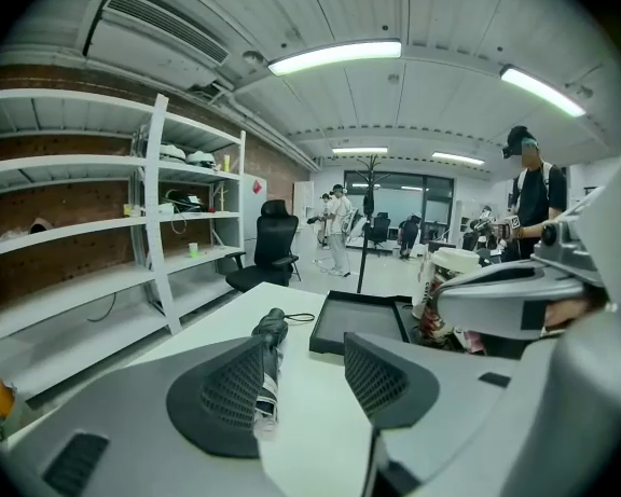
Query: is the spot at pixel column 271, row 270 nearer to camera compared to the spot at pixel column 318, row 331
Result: no
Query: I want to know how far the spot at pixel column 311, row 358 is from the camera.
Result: approx. 26.6 centimeters
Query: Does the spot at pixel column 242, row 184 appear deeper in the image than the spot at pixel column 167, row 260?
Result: yes
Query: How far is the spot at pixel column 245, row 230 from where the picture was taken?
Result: approx. 191.2 centimeters
